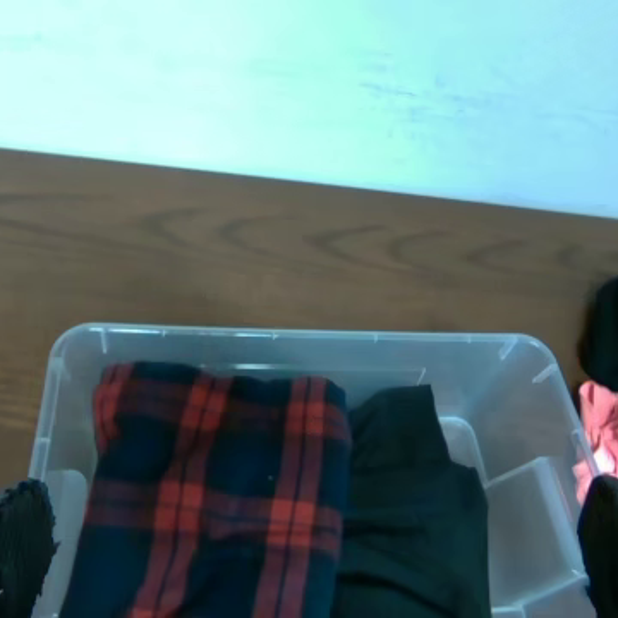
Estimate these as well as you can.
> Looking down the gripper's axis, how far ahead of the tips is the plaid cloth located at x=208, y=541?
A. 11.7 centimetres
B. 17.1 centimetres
B
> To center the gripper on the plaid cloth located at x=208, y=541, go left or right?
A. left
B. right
A
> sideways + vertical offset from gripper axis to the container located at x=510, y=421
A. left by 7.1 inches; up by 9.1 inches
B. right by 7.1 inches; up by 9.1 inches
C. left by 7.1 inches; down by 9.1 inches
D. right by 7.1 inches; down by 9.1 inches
D
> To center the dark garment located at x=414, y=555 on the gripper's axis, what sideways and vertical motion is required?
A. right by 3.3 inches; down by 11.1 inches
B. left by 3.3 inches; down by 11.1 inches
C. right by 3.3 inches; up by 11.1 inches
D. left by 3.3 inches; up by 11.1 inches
A
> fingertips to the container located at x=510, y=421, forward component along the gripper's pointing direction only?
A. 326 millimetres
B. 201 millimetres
A
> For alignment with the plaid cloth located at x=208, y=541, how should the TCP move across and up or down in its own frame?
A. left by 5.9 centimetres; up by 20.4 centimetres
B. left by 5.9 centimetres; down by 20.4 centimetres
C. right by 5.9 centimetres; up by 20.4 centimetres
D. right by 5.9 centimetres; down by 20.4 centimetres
B
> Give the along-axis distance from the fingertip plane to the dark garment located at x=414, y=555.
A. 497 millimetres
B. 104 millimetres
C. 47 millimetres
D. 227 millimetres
D
